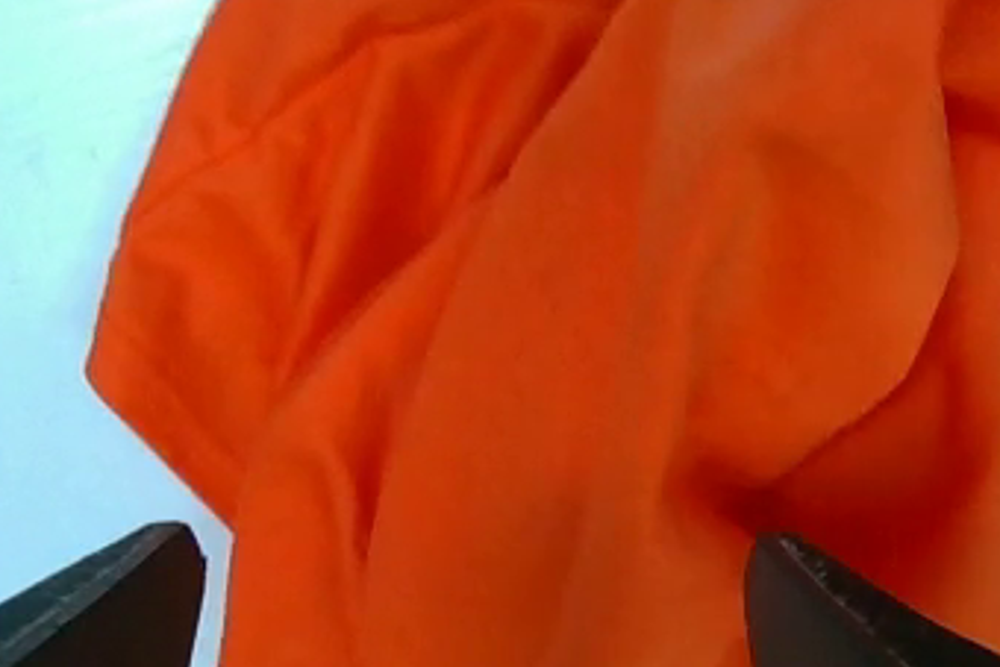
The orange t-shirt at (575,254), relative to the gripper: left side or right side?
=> right
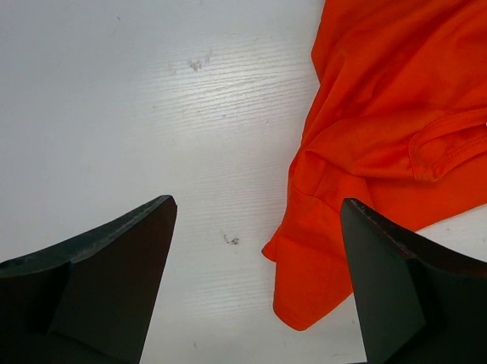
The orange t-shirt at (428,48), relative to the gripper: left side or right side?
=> right
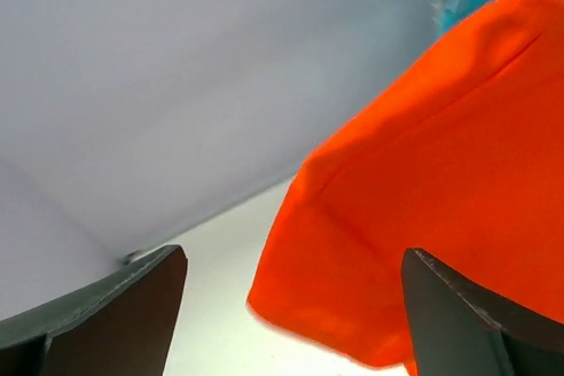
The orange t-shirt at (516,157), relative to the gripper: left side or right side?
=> right
